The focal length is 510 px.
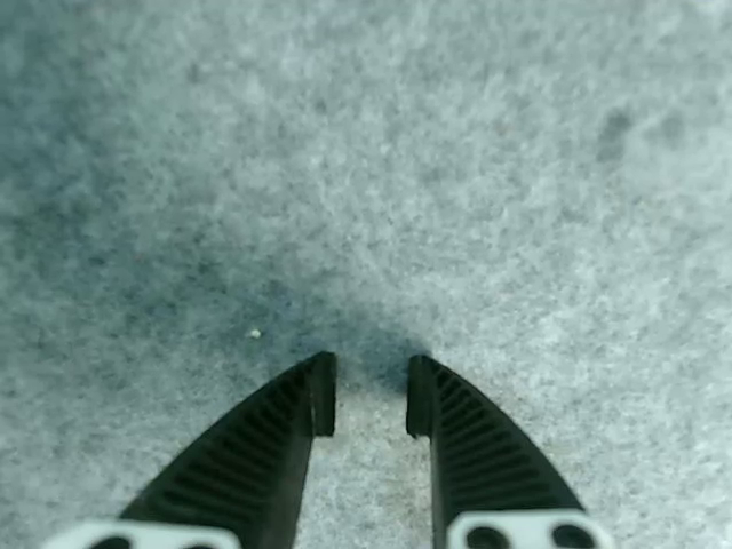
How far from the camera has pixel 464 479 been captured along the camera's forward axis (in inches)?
3.32

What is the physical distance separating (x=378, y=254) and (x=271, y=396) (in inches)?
1.41

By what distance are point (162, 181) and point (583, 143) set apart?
0.270ft

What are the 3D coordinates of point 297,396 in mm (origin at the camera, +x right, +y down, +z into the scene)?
(-16, 24, 101)

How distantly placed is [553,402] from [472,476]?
0.047 metres

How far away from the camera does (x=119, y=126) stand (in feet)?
0.318

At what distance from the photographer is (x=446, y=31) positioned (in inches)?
3.64

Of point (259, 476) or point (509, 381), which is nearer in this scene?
point (259, 476)

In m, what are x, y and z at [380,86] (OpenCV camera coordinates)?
(0.000, -0.035, 0.096)

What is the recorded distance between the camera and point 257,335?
0.116 m

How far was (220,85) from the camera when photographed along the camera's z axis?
0.094m

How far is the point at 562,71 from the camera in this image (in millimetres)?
96

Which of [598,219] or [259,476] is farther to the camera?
[598,219]

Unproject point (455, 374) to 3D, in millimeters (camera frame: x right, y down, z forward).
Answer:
(17, 22, 112)

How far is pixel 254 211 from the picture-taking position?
0.341 ft

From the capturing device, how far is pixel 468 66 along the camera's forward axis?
0.311ft

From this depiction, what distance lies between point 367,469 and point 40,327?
82 mm

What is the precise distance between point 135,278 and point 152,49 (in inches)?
1.80

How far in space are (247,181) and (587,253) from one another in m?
0.072

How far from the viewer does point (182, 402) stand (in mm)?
122

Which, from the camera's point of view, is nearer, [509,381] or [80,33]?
[80,33]
